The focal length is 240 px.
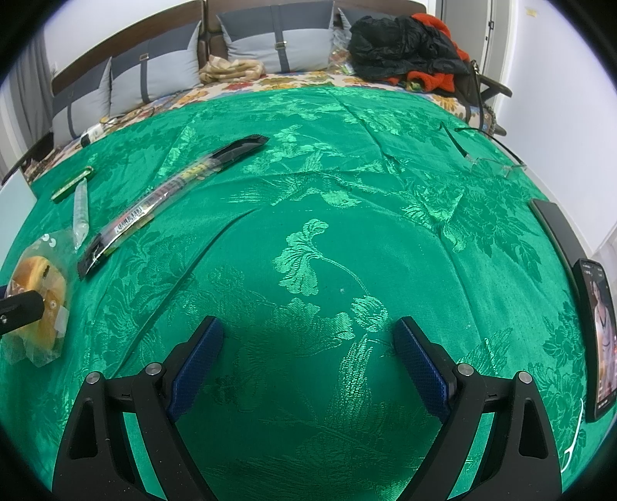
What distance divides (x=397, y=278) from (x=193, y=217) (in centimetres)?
15.0

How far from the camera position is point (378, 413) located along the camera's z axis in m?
0.089

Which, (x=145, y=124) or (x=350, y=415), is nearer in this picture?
(x=350, y=415)

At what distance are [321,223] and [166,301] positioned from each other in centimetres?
11.3

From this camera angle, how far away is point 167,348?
0.108 meters

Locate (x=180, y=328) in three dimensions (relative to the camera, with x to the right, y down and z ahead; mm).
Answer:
(-70, 41, 115)

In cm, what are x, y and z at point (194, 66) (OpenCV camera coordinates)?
(-55.1, -94.1, 80.9)

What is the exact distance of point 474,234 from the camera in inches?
6.03

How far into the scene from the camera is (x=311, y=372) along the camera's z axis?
10.3 centimetres

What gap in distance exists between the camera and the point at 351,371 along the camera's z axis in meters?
0.103

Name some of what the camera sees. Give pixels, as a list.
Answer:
- bun (51, 313)
- phone (599, 339)
- dark bar (555, 227)

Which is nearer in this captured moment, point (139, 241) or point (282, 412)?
point (282, 412)

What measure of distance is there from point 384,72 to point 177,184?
98.3 centimetres

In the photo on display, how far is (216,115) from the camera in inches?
12.59

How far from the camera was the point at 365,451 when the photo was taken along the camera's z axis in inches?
3.05

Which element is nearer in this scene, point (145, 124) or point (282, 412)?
point (282, 412)

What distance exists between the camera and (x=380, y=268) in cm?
13.7

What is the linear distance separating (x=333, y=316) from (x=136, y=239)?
0.523ft
